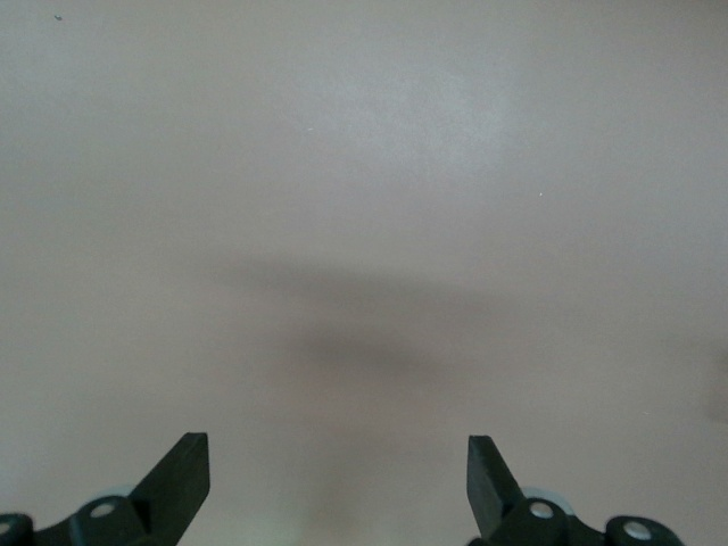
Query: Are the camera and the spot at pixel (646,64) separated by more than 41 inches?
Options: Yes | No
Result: No
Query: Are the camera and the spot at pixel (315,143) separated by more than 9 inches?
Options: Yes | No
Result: Yes
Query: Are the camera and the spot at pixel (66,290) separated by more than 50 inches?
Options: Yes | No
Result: No
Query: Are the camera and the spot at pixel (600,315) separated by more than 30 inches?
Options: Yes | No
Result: No
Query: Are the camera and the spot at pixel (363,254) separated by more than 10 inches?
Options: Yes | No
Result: Yes
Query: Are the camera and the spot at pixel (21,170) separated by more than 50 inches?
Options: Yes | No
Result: No
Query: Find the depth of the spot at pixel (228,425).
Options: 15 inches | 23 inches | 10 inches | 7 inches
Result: 23 inches
